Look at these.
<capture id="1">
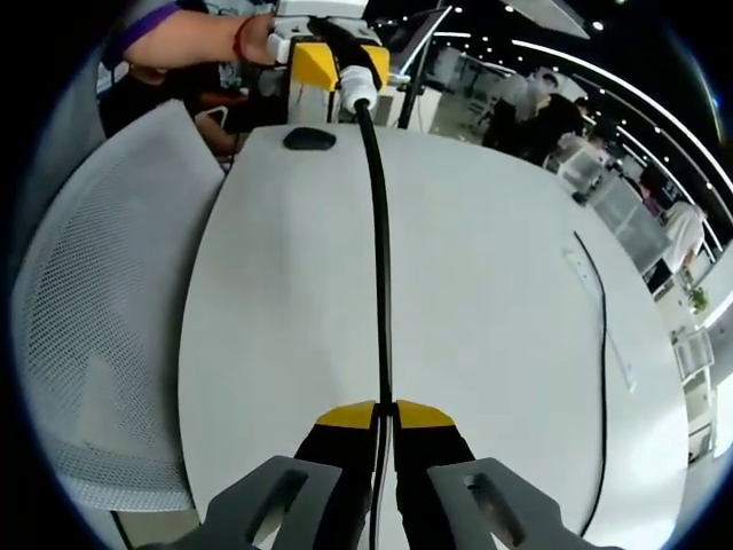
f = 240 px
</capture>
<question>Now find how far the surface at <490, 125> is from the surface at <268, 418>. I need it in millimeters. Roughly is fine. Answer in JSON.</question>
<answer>{"result_mm": 3533}</answer>
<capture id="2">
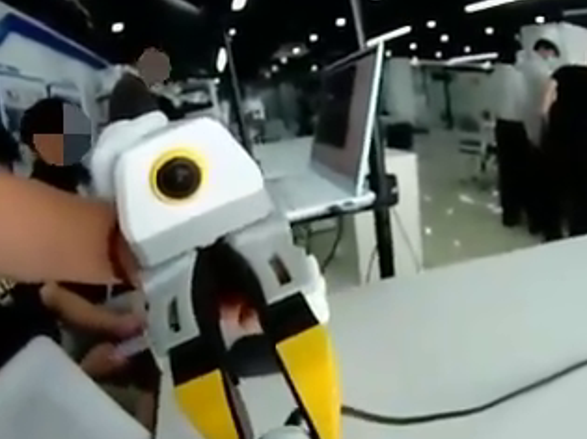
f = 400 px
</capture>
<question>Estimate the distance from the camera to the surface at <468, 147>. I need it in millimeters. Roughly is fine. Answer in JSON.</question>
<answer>{"result_mm": 4437}</answer>
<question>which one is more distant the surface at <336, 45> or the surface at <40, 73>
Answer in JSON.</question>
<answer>{"result": "surface at <336, 45>"}</answer>
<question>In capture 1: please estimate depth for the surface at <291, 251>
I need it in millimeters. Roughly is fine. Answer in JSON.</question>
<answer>{"result_mm": 240}</answer>
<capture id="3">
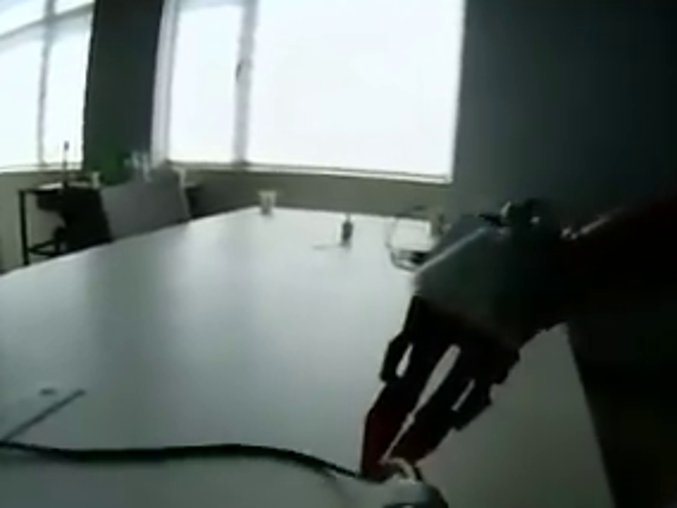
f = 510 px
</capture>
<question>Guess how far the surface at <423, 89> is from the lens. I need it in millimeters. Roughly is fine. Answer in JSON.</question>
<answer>{"result_mm": 2414}</answer>
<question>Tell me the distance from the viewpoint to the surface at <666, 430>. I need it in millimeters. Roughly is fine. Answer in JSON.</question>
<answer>{"result_mm": 1845}</answer>
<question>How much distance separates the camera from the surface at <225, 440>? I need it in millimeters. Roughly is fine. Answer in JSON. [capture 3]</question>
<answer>{"result_mm": 461}</answer>
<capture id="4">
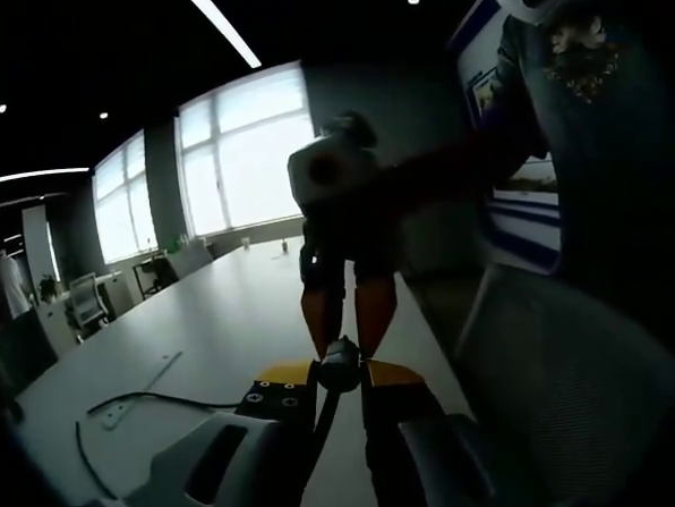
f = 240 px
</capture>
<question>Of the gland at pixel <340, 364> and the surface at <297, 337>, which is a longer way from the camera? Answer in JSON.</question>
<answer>{"result": "surface at <297, 337>"}</answer>
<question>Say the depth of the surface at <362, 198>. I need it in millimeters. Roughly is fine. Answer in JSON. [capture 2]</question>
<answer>{"result_mm": 599}</answer>
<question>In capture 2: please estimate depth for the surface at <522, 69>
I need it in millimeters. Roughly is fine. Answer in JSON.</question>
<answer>{"result_mm": 2510}</answer>
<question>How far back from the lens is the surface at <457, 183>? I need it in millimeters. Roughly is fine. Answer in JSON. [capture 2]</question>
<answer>{"result_mm": 4396}</answer>
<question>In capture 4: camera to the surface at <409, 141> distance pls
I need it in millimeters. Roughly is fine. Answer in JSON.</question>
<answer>{"result_mm": 2143}</answer>
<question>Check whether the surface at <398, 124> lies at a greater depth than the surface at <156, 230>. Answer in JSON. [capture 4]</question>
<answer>{"result": false}</answer>
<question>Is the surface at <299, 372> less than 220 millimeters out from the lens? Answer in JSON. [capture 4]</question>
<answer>{"result": true}</answer>
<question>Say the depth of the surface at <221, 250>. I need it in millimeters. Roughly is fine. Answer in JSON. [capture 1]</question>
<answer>{"result_mm": 223}</answer>
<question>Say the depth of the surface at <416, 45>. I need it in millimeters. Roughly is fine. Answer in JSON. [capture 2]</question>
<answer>{"result_mm": 4935}</answer>
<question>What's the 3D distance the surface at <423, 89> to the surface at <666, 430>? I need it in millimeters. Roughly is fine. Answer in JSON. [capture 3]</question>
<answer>{"result_mm": 2022}</answer>
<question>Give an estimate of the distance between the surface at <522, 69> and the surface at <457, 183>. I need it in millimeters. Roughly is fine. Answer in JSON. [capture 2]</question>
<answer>{"result_mm": 2038}</answer>
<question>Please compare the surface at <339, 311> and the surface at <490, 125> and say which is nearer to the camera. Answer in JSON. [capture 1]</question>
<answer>{"result": "surface at <339, 311>"}</answer>
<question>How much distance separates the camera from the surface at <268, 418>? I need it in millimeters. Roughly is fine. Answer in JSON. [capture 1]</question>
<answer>{"result_mm": 146}</answer>
